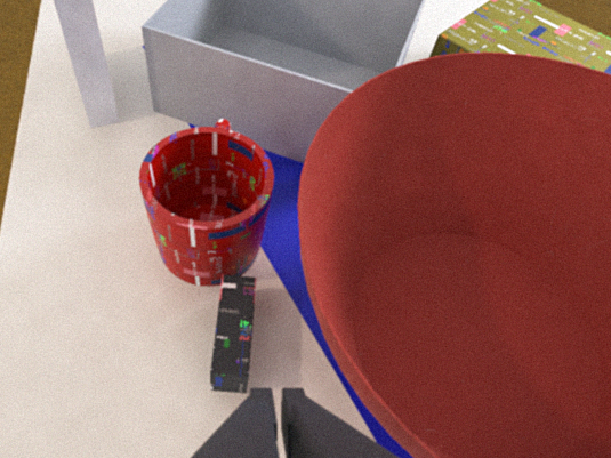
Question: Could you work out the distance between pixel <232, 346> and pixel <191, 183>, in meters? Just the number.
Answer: 0.121

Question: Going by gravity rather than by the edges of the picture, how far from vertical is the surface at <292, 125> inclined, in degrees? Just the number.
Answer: 0

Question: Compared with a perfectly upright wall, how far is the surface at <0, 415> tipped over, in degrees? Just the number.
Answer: 90

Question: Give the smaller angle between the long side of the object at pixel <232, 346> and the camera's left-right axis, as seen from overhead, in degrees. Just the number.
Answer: 89

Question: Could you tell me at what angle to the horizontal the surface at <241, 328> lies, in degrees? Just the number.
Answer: 0

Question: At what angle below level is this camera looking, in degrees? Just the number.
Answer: 54

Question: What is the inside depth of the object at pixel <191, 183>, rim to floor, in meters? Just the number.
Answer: 0.069

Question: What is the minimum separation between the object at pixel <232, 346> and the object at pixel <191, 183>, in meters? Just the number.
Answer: 0.006

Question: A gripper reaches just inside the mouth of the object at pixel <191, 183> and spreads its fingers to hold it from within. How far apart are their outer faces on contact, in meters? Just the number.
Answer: 0.068

